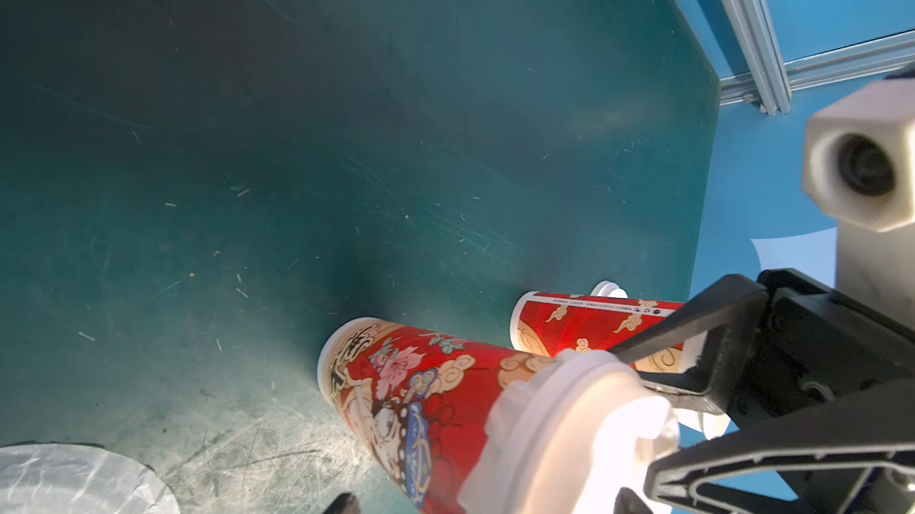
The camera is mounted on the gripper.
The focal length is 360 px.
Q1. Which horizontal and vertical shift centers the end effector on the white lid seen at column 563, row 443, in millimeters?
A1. 21 millimeters right, 8 millimeters up

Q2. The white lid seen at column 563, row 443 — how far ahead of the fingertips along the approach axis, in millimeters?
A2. 8 millimeters

